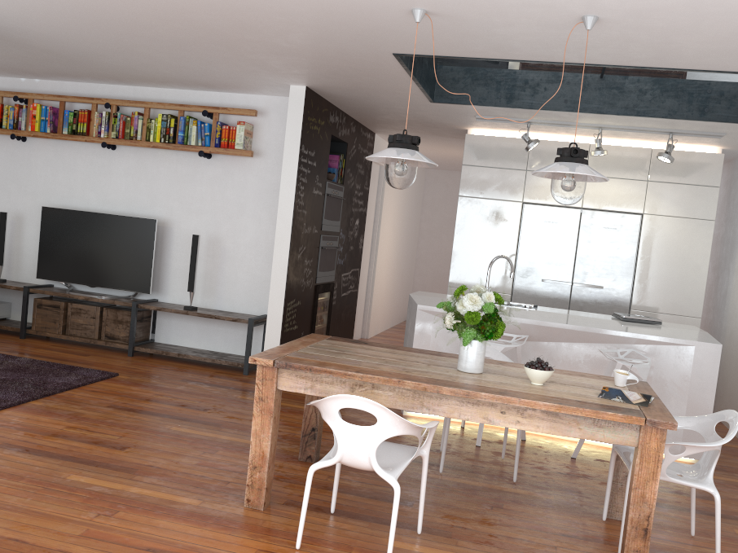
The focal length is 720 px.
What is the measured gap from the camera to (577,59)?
422 cm

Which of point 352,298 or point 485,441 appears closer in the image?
point 485,441

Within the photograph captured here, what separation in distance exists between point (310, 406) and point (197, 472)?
730 millimetres

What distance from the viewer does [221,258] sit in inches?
267

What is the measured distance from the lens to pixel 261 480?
3438mm

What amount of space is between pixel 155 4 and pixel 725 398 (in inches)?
224

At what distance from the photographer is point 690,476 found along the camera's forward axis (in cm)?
347

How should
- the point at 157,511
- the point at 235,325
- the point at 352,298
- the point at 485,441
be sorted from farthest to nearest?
the point at 352,298 > the point at 235,325 > the point at 485,441 > the point at 157,511

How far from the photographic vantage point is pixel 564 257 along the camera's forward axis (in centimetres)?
700

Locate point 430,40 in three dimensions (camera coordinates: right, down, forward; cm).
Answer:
(35, -136, 416)

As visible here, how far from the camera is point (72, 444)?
4.10m

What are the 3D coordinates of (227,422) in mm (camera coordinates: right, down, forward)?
(-949, 980, 4859)

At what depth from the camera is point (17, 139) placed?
7.18 metres

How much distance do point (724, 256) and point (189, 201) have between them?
17.4 feet

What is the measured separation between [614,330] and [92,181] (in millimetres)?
5039

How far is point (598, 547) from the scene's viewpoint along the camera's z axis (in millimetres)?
3420

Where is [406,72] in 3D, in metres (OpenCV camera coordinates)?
(0.26, -1.42, 5.01)

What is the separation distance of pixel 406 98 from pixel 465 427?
2.72 m

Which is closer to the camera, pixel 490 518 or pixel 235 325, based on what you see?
pixel 490 518

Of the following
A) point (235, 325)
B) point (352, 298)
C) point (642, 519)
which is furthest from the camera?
point (352, 298)

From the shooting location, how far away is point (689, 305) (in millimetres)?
6730

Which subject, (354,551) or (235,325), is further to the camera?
(235,325)

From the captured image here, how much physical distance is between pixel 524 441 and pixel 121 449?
274 centimetres
